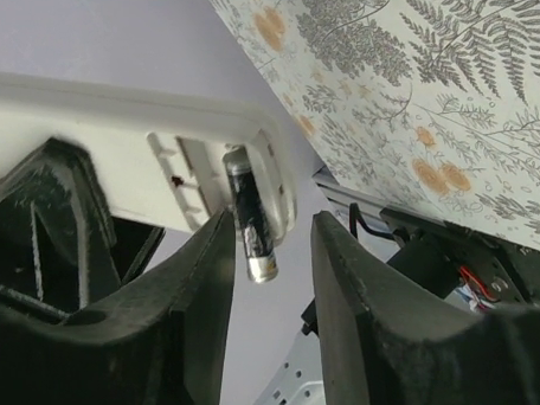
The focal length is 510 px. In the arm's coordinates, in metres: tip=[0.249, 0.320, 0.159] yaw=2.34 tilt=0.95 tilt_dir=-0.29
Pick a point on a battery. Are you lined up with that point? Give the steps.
Battery: at (248, 209)
Going straight down, the gripper lands at: (278, 217)
Gap right in the picture ≈ -0.008 m
Gap up in the picture ≈ 0.002 m
Picture right, in the arm's axes = (cos(yaw), sin(yaw)) = (cos(2.34), sin(2.34)) = (-0.696, 0.718)
Picture up, in the arm's axes = (-sin(yaw), cos(yaw)) = (-0.718, -0.696)
Move = gap right × picture right + gap up × picture up = -0.008 × (-0.696, 0.718) + 0.002 × (-0.718, -0.696) = (0.004, -0.007) m
Goal = tip + move = (0.249, 0.320) + (0.004, -0.007) = (0.253, 0.313) m
Distance to move = √(0.004² + (-0.007)²) = 0.008 m
Lined up (within 0.02 m)? 0.008 < 0.02, so yes
